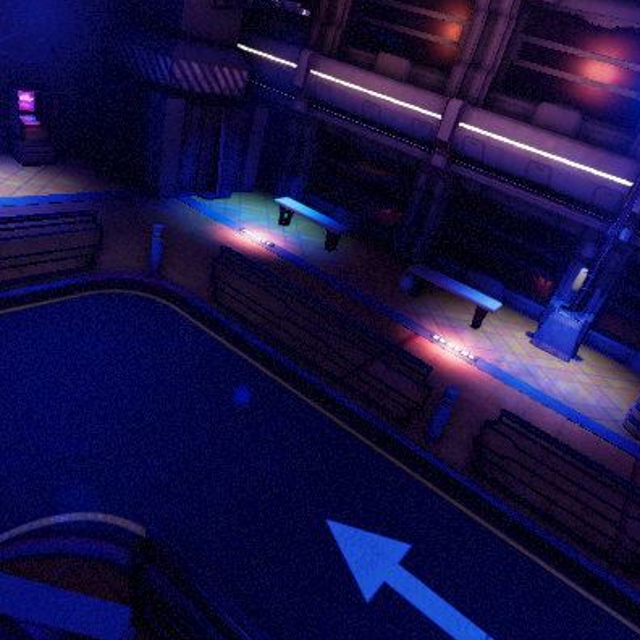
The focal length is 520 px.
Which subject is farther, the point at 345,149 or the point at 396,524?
the point at 345,149

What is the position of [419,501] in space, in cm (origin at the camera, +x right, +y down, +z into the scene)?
(149, 270, 756)

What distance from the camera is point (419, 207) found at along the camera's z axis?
15552mm

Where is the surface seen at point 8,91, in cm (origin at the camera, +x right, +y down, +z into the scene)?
(-845, -621, 1454)

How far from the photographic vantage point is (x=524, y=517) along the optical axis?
7.52 m

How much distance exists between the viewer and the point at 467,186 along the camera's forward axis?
14599mm

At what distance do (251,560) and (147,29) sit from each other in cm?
1462

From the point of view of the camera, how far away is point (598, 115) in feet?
41.3

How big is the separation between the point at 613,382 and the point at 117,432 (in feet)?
36.5

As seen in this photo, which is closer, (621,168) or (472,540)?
(472,540)

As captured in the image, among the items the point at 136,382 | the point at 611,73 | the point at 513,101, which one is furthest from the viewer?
the point at 513,101

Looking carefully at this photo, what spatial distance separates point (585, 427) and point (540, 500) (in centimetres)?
295

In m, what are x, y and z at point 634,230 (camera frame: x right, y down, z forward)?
(7.35, -2.08, 11.88)

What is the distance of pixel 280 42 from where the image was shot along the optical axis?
1634 centimetres

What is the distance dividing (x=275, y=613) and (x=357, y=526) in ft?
5.56

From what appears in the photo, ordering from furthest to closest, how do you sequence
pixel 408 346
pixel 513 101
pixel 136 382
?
1. pixel 513 101
2. pixel 408 346
3. pixel 136 382

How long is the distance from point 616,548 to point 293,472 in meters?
4.91

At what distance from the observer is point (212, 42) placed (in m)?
15.3

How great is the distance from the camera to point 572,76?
499 inches

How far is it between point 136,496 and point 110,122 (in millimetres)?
12850

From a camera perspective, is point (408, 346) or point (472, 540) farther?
point (408, 346)

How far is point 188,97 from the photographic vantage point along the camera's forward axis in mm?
15055

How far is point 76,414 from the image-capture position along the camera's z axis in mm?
7429
